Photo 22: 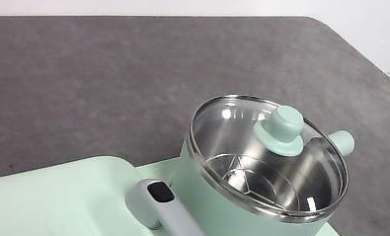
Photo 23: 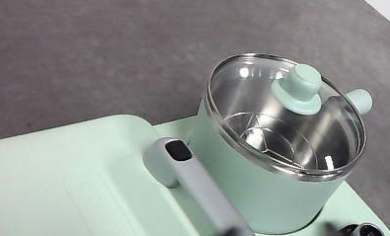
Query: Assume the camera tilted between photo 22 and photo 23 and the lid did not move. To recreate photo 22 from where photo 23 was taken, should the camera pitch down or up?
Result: up
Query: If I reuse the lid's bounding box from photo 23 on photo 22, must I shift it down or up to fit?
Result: down
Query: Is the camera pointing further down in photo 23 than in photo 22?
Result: yes
